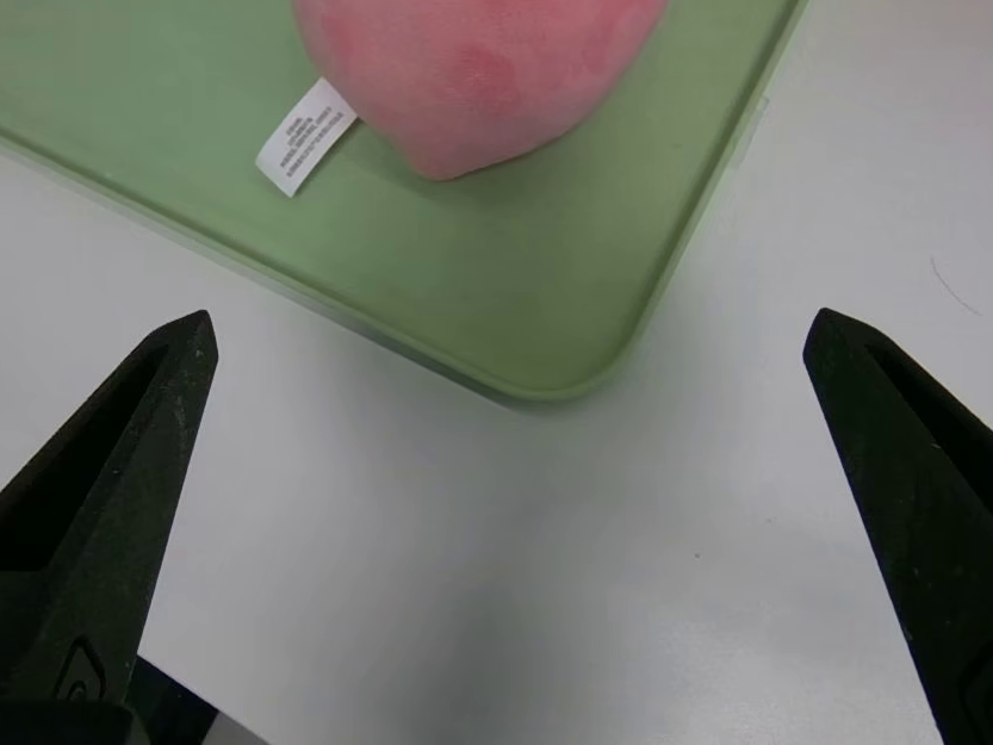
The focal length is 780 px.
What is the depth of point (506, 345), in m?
0.275
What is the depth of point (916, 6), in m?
0.275
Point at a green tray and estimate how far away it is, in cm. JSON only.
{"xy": [91, 91], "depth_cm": 32.8}
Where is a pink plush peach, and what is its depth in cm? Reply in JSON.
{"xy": [484, 29], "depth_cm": 22.4}
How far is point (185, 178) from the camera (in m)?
0.311
